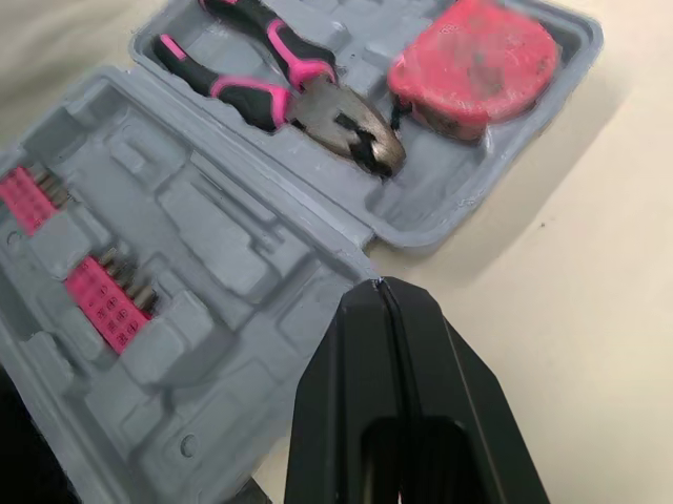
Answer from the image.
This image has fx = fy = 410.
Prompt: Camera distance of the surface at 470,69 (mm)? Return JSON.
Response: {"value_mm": 163}

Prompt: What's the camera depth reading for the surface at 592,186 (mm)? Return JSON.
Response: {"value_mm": 156}

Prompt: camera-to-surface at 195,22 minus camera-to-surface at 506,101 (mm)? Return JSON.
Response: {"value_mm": 84}

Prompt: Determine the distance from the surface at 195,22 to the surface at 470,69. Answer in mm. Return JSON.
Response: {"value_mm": 166}

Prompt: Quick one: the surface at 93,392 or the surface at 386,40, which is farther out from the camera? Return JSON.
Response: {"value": "surface at 386,40"}

